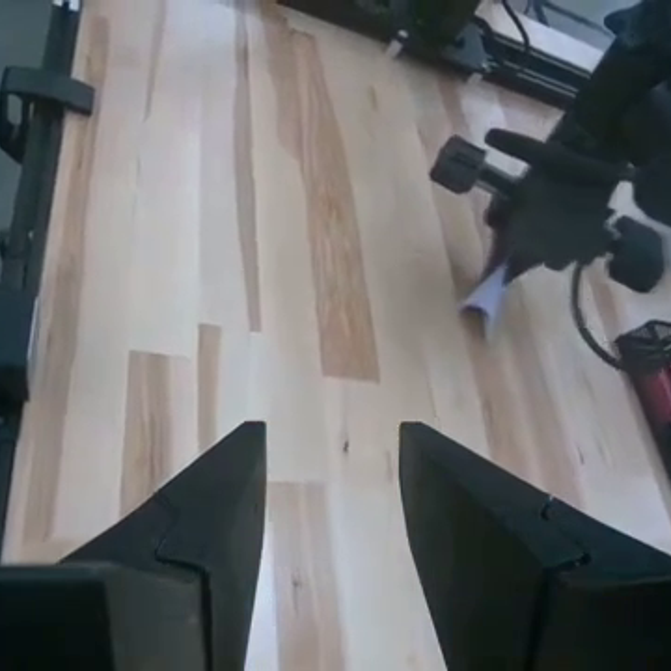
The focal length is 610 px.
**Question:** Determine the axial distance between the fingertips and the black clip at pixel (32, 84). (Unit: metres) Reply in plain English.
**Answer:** The along-axis distance from the fingertips to the black clip at pixel (32, 84) works out to 0.356 metres.

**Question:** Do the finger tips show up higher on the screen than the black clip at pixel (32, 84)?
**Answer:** No.

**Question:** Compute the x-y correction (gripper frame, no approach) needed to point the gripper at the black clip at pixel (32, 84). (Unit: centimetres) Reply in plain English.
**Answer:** Aligning the claw with the black clip at pixel (32, 84) in the end effector's frame takes 18.1 centimetres left and 7.4 centimetres up.

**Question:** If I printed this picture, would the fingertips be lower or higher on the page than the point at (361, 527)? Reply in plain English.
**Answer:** In the picture, the fingertips appear higher than the point at (361, 527).

